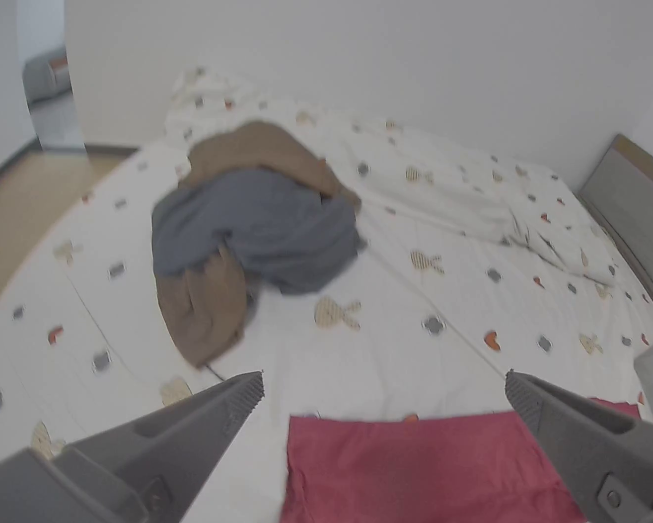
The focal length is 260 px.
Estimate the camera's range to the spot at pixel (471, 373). 0.373 m from the camera.
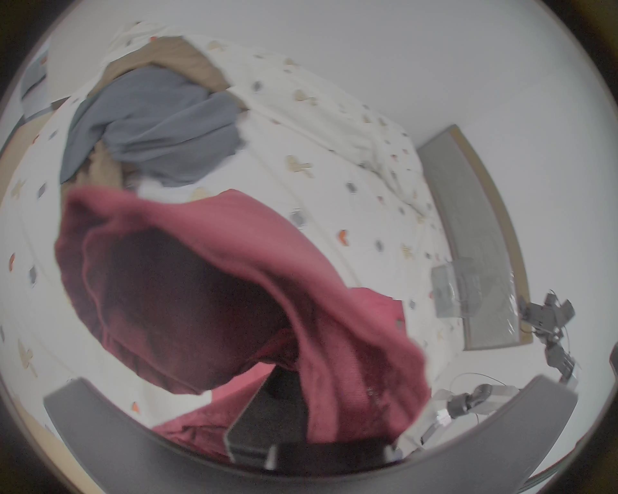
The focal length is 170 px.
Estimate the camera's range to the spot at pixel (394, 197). 0.621 m from the camera.
